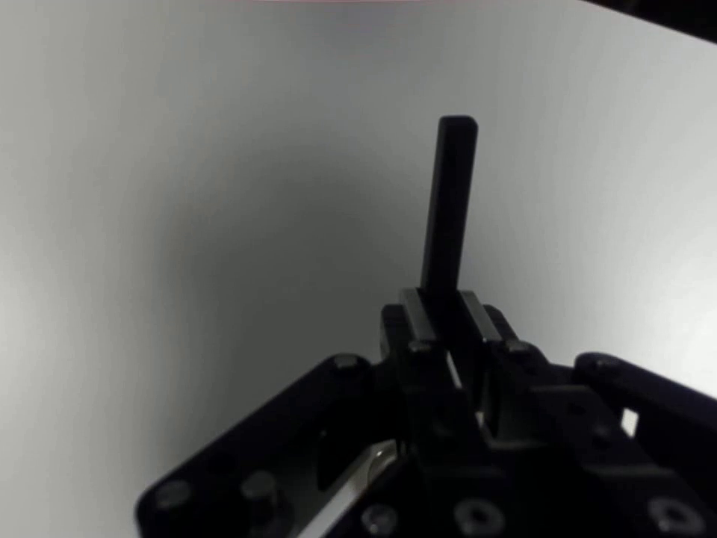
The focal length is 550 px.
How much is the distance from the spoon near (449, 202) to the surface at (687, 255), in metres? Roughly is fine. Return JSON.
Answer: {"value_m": 0.18}
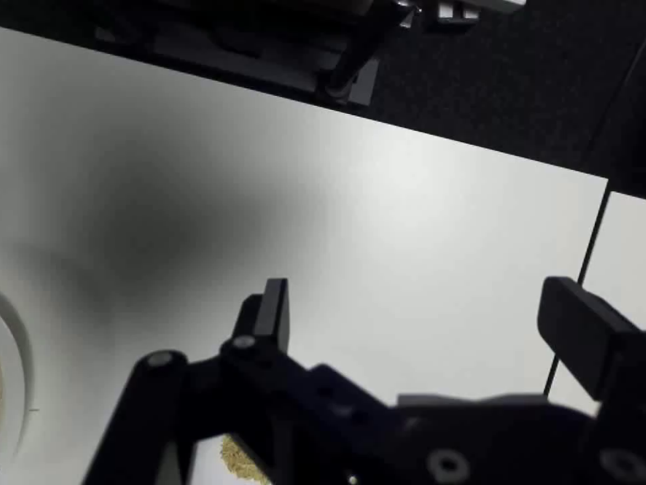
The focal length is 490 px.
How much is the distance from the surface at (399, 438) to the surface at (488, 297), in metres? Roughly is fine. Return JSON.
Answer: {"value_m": 0.41}
